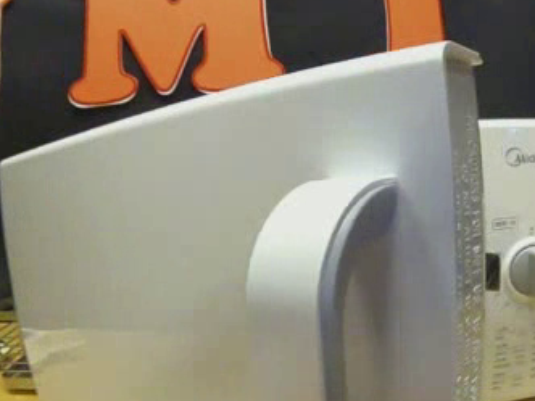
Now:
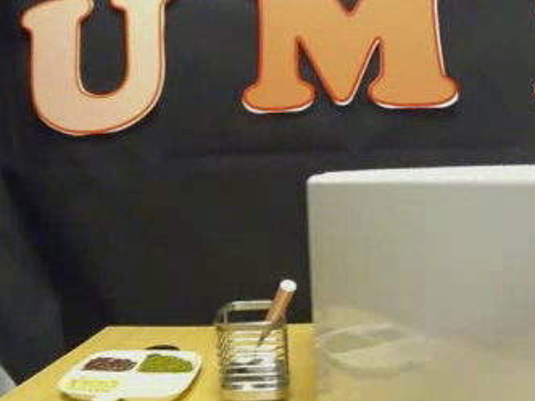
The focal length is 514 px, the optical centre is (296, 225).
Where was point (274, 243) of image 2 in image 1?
hidden
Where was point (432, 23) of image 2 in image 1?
[260, 5]
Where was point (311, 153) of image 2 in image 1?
hidden
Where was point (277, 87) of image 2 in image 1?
[101, 81]
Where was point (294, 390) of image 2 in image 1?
hidden
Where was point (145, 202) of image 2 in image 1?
out of view
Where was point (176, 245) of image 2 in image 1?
hidden
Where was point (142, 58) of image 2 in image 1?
out of view
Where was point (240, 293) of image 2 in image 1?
hidden
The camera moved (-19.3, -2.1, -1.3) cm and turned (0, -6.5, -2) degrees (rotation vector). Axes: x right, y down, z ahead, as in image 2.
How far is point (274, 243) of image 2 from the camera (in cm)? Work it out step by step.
In image 1: hidden, so can't triangulate
Depth by eye ≈ 88.1 cm
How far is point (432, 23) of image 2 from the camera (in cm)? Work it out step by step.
In image 1: (260, 5)
Lens distortion: too large to triangulate
Depth by eye ≈ 81.4 cm
